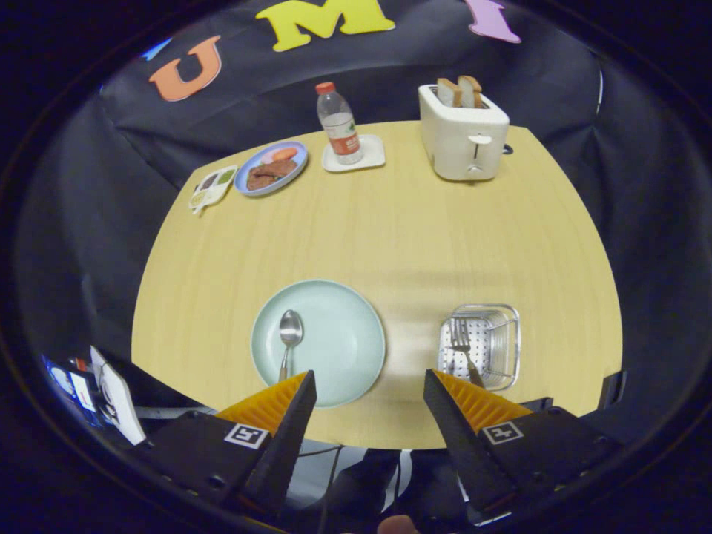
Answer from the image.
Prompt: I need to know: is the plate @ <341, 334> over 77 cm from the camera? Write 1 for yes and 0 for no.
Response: 0

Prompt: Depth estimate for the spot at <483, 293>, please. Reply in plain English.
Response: The spot at <483, 293> is at a depth of 30.5 cm.

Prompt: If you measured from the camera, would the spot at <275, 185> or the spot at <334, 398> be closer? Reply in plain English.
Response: For the spot at <275, 185> versus the spot at <334, 398>, closer to the camera is the spot at <334, 398>.

